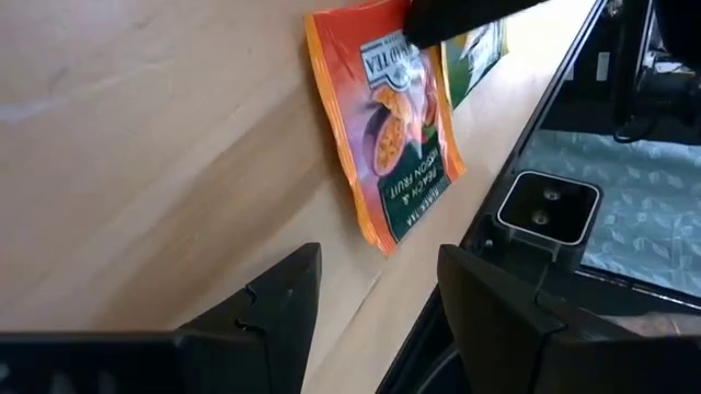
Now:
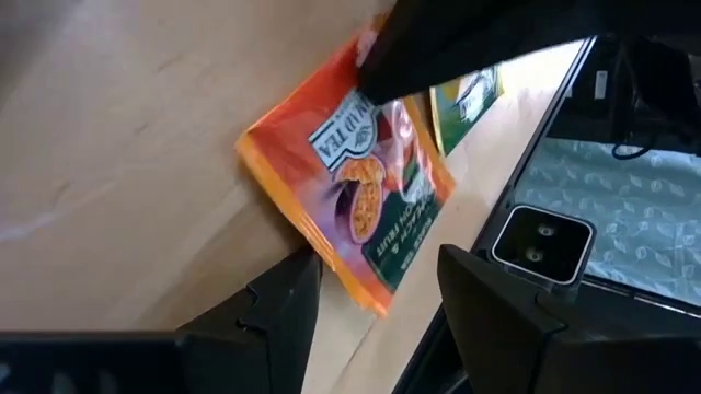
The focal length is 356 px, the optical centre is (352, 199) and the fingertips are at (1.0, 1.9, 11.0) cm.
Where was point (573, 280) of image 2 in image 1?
[580, 241]
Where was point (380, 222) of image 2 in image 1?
[399, 164]
